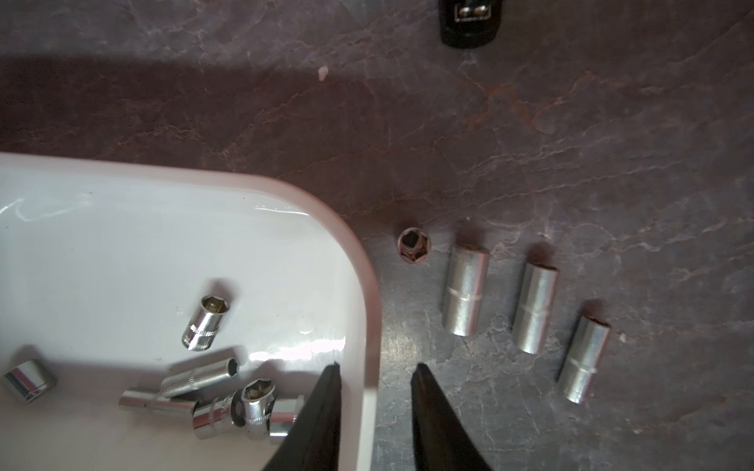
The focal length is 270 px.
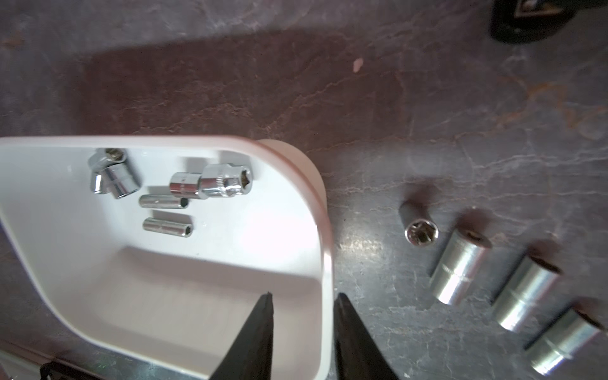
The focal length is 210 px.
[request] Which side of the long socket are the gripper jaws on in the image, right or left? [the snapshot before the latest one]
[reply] Left.
